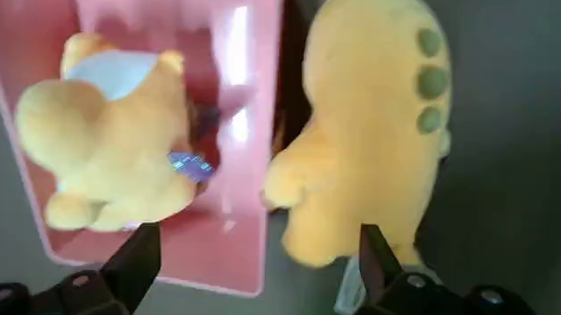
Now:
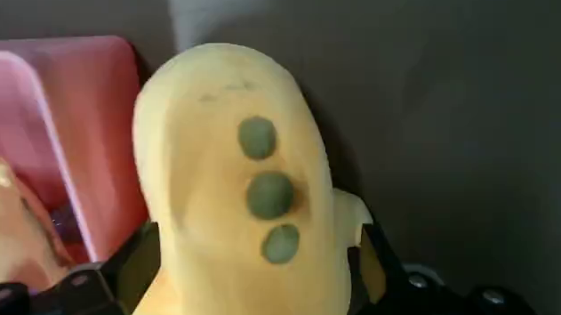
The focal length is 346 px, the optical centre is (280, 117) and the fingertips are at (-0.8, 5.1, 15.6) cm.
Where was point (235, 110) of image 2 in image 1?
[414, 22]
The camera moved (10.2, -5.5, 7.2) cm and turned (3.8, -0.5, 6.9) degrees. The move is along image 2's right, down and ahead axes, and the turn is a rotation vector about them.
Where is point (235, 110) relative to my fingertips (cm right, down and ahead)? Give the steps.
Same point in image 1: (414, 22)
Lens distortion: small
Without the rotation = (414, 22) rotated by (-3.8, 0.5, -6.9) degrees = (404, 31)
Parallax in x = 404 - 235 = 169 px
Pixels from centre = 404 - 280 = 124 px
Depth = (focal length · move right - pixels from centre · move ahead) / parallax = (346 · 10.2 - 124 · 7.2) / 169 = (3529.2 - 892.8) / 169 = 2636.4 / 169 = 15.6 cm
Right of the camera = (x - centre x) · depth / focal length = (235 - 280) · 15.6 / 346 = -2.0 cm
Down from the camera = (y - centre y) · depth / focal length = (110 - 117) · 15.6 / 346 = -0.3 cm
From the fingertips = (right, down, depth) - fingertips = (-2.0, -0.3, 15.6) - (-0.8, 5.1, 15.6) = (-1.2, -5.4, 0.0) cm
Between the fingers? no
